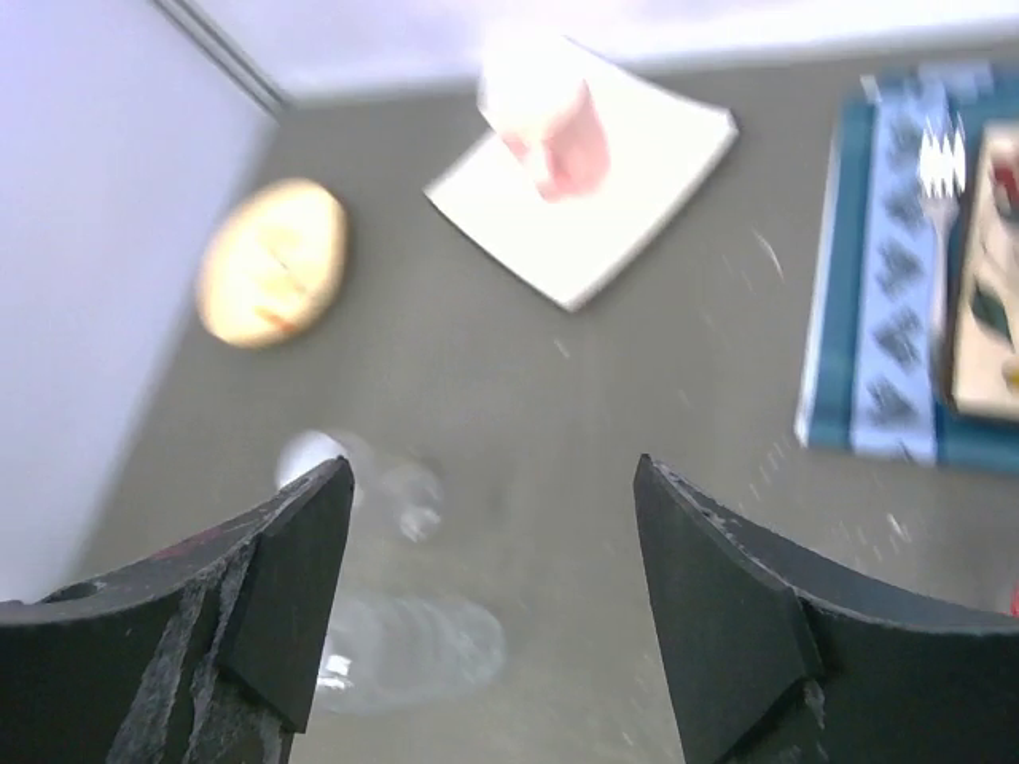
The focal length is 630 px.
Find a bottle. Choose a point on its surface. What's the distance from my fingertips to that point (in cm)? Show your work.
Where the fingertips would meet: at (493, 472), depth ~ 14.9 cm
Bottle: at (394, 651), depth ~ 34.2 cm
Forward = object depth - fingertip depth = 34.2 - 14.9 = 19.3 cm
Right of the fingertips ~ -6.0 cm
Down from the fingertips ~ 12.6 cm
Total distance = sqrt(forward**2 + right**2 + down**2) = sqrt(19.3**2 + (-6.0)**2 + 12.6**2) = 23.8 cm
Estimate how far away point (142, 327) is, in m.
0.774
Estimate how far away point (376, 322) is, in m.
0.630
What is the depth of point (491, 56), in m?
0.699
